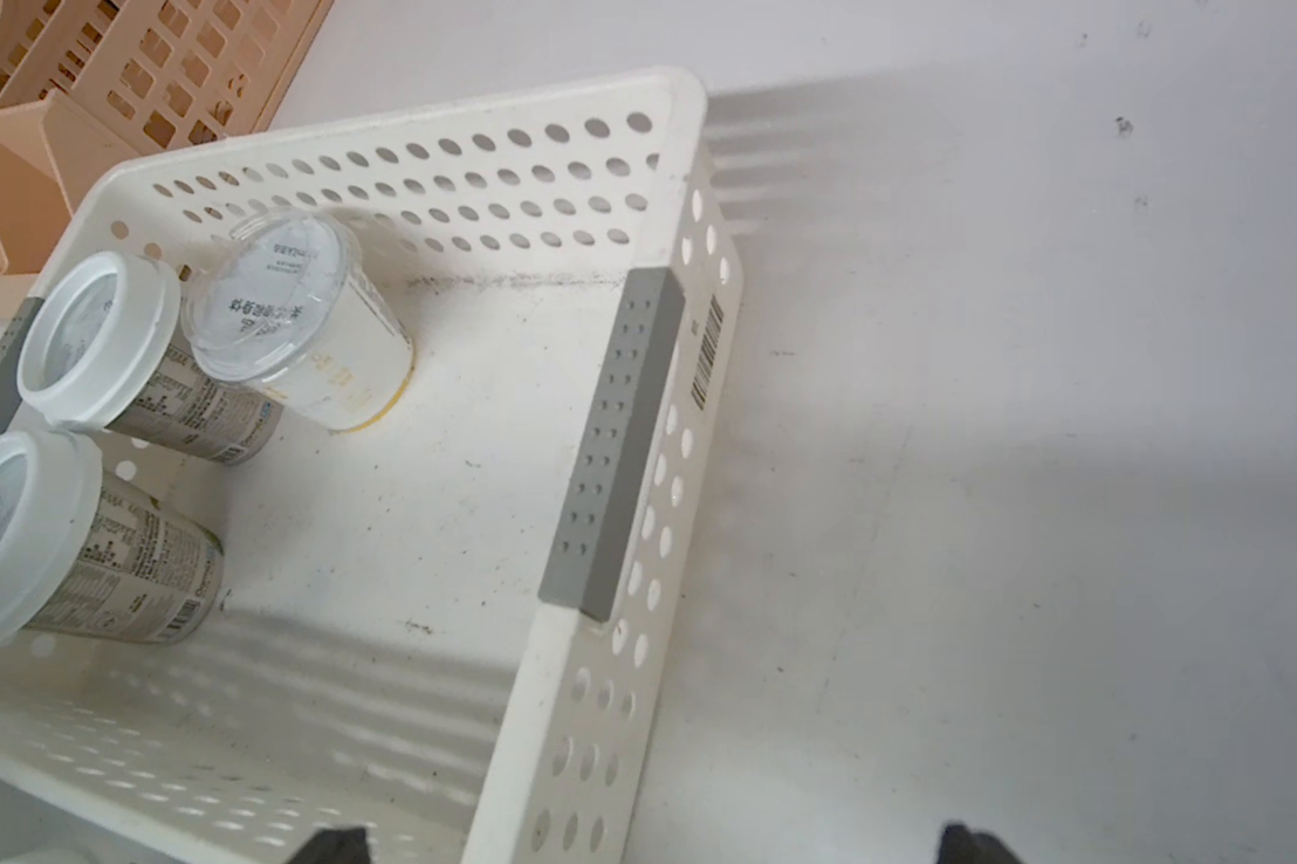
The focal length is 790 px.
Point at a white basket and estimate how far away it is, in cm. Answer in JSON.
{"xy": [390, 696], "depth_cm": 27.2}
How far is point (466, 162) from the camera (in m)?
0.288
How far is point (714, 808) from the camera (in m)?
0.216
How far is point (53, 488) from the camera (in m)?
0.277
